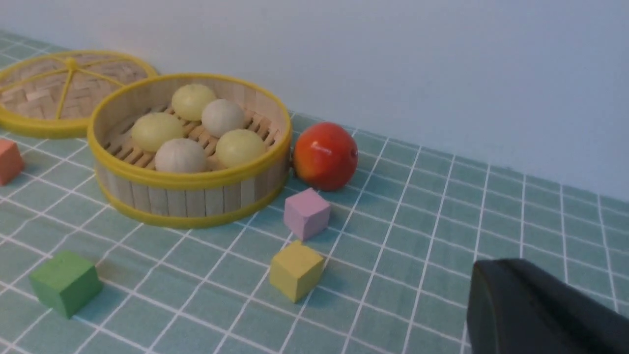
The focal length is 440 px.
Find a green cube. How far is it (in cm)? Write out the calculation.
Pixel: (66, 284)
Opposite edges: (42, 302), (90, 262)
Apparent span = sqrt((90 - 42)^2 + (302 - 262)^2) = 62 px
True span ≈ 5.1 cm
Depth = focal length * true span / apparent span = 440 * 5.1 / 62 = 36.2 cm
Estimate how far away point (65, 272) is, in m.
0.366
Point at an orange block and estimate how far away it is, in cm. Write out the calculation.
Pixel: (12, 162)
Opposite edges: (12, 141), (12, 179)
Apparent span = 179 - 141 = 38 px
True span ≈ 4.3 cm
Depth = focal length * true span / apparent span = 440 * 4.3 / 38 = 49.8 cm
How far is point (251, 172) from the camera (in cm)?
45.6
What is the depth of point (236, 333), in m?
0.378
